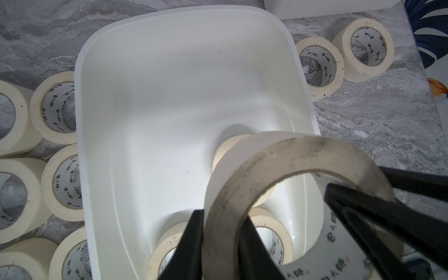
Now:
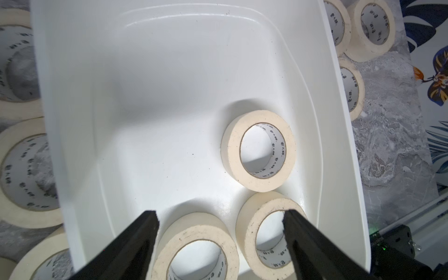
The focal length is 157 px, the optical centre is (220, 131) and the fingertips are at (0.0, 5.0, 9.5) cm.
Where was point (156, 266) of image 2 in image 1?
[151, 262]
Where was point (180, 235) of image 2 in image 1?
[170, 239]
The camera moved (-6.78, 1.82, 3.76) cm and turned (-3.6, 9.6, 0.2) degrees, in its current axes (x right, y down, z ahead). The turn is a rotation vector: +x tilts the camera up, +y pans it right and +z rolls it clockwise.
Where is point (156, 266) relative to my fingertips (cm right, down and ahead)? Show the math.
Match in image 1: (151, 262)
Lens distortion: small
With the camera's turn undone = (151, 262) rotated by (3.6, -9.6, -0.2) degrees = (122, 257)
Shift in x = 122 - 156 = -34 px
Pixels from centre = 122 - 220 = -98 px
Depth = (focal length * move right - pixels from centre * move ahead) / shift = (157 * (-6.78) - (-98) * 3.76) / (-34) = (-1064.46 - (-368.48)) / (-34) = -695.98 / (-34) = 20.5 cm
Right of the camera ≈ -8.3 cm
Down from the camera ≈ 16.6 cm
Offset = (right, down, depth) - fingertips = (-8.3, 16.6, 20.5) - (0.0, 5.0, 9.5) = (-8.3, 11.6, 11.0) cm
If I closed now, would that point be between the fingertips? no
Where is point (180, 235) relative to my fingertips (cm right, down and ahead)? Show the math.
Match in image 1: (170, 239)
Lens distortion: small
With the camera's turn undone = (170, 239) rotated by (3.6, -9.6, -0.2) degrees = (142, 232)
Shift in x = 142 - 180 = -38 px
Pixels from centre = 142 - 220 = -78 px
Depth = (focal length * move right - pixels from centre * move ahead) / shift = (157 * (-6.78) - (-78) * 3.76) / (-38) = (-1064.46 - (-293.28)) / (-38) = -771.18 / (-38) = 20.3 cm
Right of the camera ≈ -5.1 cm
Down from the camera ≈ 12.6 cm
Offset = (right, down, depth) - fingertips = (-5.1, 12.6, 20.3) - (0.0, 5.0, 9.5) = (-5.1, 7.6, 10.8) cm
If I closed now, would that point be between the fingertips? no
